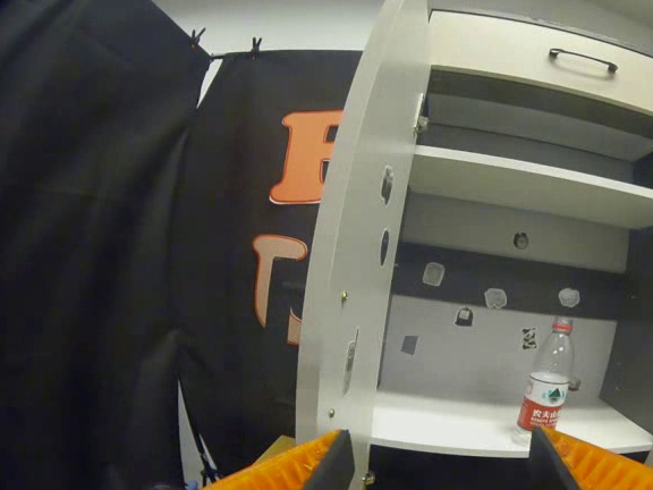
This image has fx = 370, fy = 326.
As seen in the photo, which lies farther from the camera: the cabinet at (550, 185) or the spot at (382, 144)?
The cabinet at (550, 185).
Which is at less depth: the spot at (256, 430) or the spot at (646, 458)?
The spot at (646, 458).
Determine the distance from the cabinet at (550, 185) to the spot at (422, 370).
18.9 inches.
